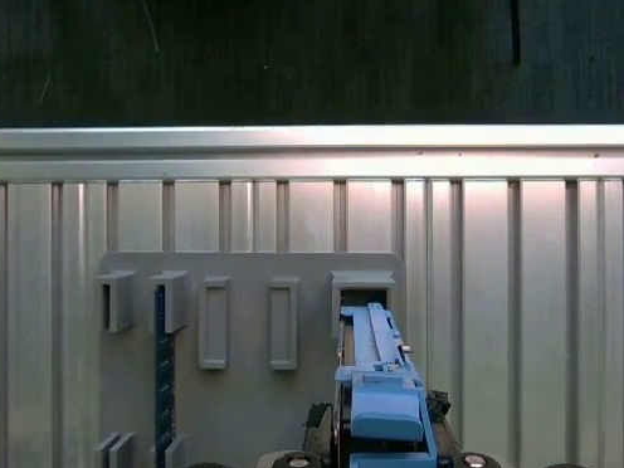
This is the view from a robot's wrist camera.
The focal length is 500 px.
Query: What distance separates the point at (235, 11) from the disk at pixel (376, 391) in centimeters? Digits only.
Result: 119.2
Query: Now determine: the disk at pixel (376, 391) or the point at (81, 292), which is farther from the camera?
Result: point at (81, 292)
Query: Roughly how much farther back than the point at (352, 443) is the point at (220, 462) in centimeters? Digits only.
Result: 21.6
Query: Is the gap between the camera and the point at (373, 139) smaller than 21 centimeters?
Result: no
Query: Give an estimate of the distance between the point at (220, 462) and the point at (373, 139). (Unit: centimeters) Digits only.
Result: 24.2
